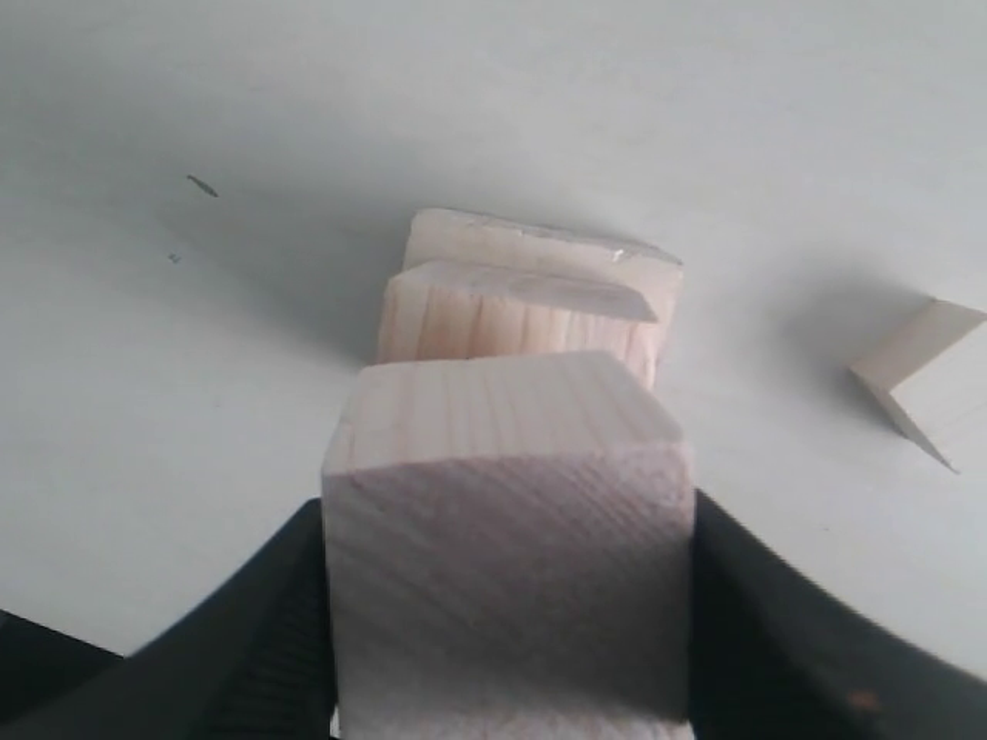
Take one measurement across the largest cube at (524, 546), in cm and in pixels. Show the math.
Physical size ~ 4.7 cm
Endpoints: (327, 546), (688, 546)
Size in the image = 688 - 327 = 361 px
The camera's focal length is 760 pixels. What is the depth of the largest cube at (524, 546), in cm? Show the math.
Distance from the camera = focal length * physical size / size in the image = 760 * 4.7 / 361 = 9.9 cm
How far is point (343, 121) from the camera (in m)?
0.293
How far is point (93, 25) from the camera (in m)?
0.296
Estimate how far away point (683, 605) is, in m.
0.101
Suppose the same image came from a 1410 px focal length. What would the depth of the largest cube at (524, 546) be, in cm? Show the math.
Distance from the camera = focal length * physical size / size in the image = 1410 * 4.7 / 361 = 18.4 cm
